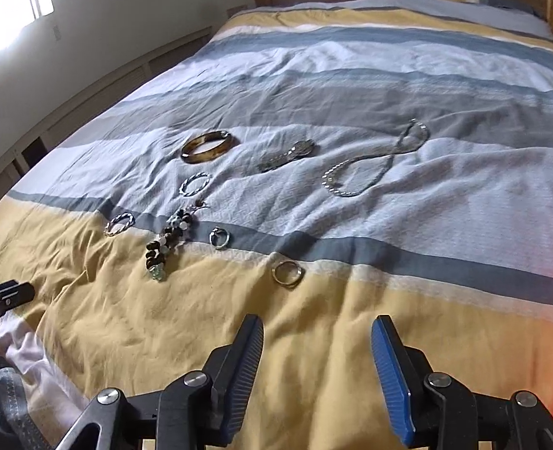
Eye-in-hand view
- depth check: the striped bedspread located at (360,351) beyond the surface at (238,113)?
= no
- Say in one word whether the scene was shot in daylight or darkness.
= Daylight
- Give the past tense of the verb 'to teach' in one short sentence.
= The past tense of 'to teach' is 'taught'.
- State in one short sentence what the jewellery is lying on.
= The jewellery is lying on the bedspread.
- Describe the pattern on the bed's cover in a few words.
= Wide stripes
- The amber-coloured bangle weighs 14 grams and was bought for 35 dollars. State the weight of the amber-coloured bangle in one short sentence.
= The amber-coloured bangle weighs 14 grams.
